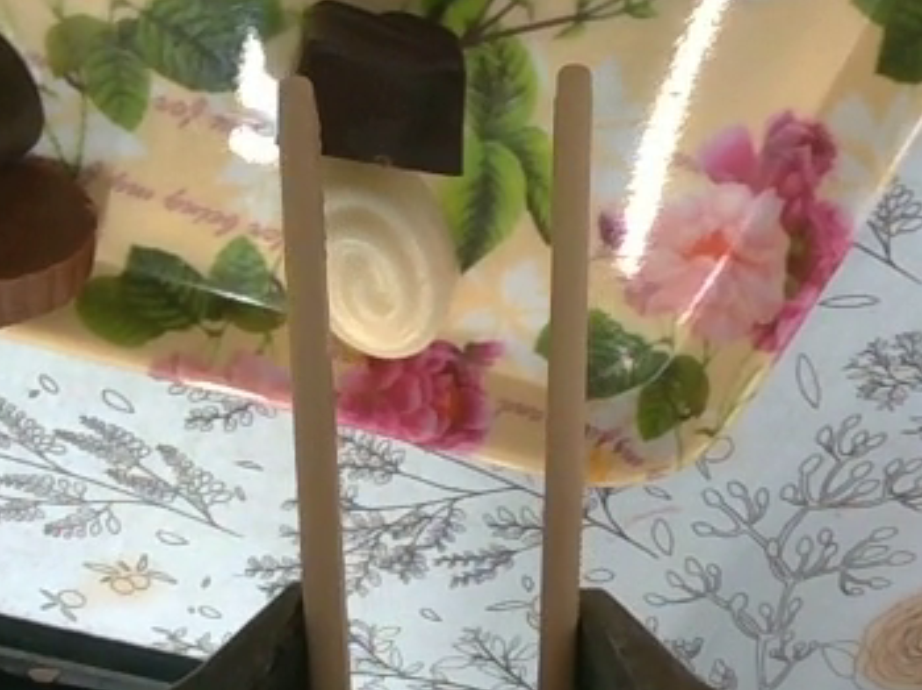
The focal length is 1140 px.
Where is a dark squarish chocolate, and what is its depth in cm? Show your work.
Pixel: (383, 56)
Opposite edges: (302, 74), (461, 99)
Size in pixels = sqrt((461 - 302)**2 + (99 - 74)**2) = 161 px
Real size ~ 2.3 cm
Depth = focal length * real size / size in pixels = 1140 * 2.3 / 161 = 16.3 cm
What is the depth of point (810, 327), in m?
0.218
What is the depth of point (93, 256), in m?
0.187
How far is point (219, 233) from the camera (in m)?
0.196
